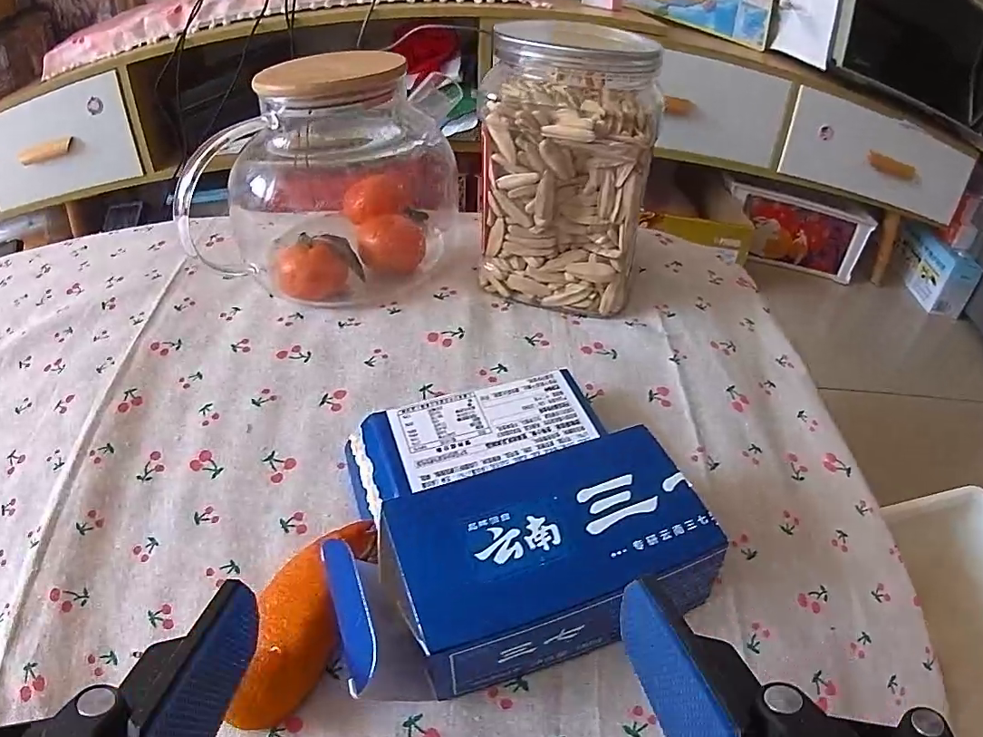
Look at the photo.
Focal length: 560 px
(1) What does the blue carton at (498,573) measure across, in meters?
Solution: 0.069 m.
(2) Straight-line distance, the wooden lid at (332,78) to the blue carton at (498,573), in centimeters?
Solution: 23.7 cm.
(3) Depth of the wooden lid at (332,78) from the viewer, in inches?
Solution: 9.0 in.
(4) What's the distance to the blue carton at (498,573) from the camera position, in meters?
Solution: 0.164 m.
